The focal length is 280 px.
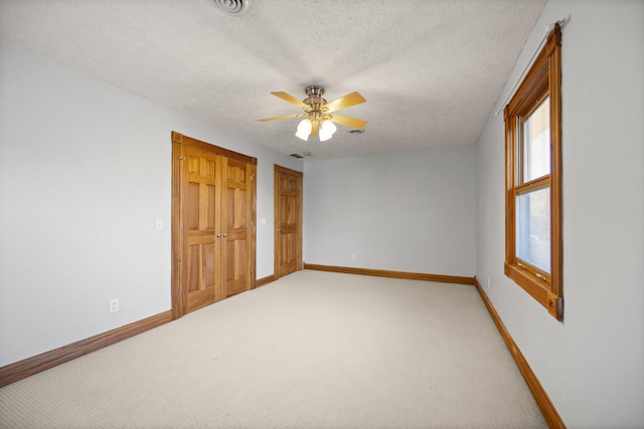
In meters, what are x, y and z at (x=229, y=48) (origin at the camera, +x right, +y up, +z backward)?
(-0.68, 1.23, -2.04)

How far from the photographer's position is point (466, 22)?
1751mm

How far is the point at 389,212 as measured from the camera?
5410mm

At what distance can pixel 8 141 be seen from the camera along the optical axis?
2004 millimetres

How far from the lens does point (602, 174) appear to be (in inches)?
43.3

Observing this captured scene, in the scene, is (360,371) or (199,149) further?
(199,149)

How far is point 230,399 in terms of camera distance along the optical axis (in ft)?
5.90

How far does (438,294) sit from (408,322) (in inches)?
53.1

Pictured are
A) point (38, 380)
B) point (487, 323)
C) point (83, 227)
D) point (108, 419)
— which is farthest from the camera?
point (487, 323)

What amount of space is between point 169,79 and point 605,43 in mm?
2941

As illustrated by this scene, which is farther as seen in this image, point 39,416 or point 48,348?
point 48,348

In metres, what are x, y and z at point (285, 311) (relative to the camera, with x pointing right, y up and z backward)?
(-0.46, -1.22, -3.45)

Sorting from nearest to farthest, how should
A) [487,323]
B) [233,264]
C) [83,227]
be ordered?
[83,227]
[487,323]
[233,264]

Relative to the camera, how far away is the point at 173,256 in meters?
3.23

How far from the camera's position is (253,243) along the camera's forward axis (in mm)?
4566

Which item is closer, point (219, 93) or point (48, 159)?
point (48, 159)

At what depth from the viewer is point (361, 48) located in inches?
79.1

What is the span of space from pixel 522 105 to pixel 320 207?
424cm

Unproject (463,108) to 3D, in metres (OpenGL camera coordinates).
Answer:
(1.62, 1.22, -3.15)

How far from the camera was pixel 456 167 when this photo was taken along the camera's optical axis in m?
4.92

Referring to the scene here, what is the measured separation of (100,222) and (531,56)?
368cm

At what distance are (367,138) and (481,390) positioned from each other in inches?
137

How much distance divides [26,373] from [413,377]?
2.87 meters
